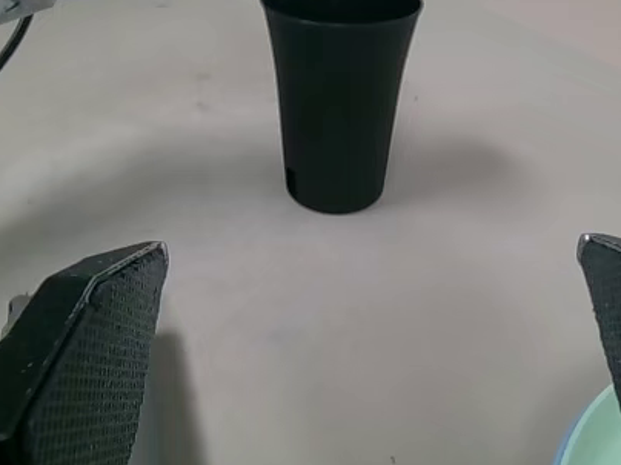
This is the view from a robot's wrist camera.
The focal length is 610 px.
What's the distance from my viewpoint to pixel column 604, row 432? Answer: 20.0 centimetres from the camera.
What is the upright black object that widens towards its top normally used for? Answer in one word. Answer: Drinking
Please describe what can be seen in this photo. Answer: A tall black cup stands upright on a pale surface, between two dark, textured gripper fingers at the left and right edges. Part of a pale green object with a blue edge shows in the bottom right corner. A bit of dark cable is visible at the top left.
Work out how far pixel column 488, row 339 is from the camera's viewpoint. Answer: About 26.9 centimetres from the camera.
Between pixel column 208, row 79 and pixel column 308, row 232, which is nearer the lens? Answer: Going with pixel column 308, row 232.
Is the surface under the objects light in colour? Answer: Yes, the surface is light in colour.
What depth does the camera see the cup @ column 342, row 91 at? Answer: The depth is 28.0 centimetres.
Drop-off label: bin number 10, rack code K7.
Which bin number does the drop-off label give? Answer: The label gives bin number 10.
